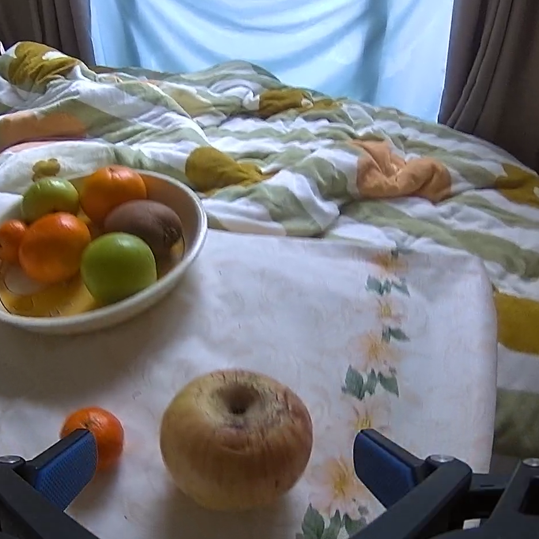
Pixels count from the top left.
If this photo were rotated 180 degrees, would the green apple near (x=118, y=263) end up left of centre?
no

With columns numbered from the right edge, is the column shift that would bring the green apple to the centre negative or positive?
negative

